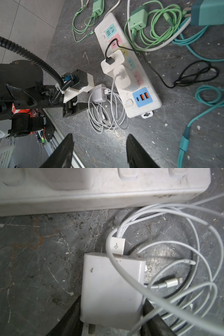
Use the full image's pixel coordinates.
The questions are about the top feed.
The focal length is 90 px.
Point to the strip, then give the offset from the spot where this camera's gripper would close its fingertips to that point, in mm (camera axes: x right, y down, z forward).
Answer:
(150, 104), offset (93, -9, 121)

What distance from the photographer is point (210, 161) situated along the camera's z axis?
186mm

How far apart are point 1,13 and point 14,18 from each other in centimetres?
4.9

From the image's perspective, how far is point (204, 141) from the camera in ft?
0.63

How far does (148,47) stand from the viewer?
9.97 inches

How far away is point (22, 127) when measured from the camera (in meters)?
0.34

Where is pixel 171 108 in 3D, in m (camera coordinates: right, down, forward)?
(0.125, 0.050, 0.222)

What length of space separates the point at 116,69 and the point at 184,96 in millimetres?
149

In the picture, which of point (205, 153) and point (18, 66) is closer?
point (18, 66)

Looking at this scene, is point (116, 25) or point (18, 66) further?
point (116, 25)

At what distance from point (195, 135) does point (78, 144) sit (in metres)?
0.33

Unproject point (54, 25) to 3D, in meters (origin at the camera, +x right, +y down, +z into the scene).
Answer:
(-0.399, -0.382, 0.607)

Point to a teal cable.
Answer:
[208,104]

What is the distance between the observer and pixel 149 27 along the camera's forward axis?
0.27 metres

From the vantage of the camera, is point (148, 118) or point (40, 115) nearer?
point (148, 118)

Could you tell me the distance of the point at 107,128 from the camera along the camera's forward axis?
284 mm

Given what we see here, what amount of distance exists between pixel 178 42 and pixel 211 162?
0.696ft

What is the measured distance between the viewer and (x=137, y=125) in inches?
9.73

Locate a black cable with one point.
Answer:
(189,76)

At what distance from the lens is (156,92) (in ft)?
0.74

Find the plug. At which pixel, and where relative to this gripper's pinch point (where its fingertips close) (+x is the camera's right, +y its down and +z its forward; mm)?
(98, 94), offset (-28, -19, 190)
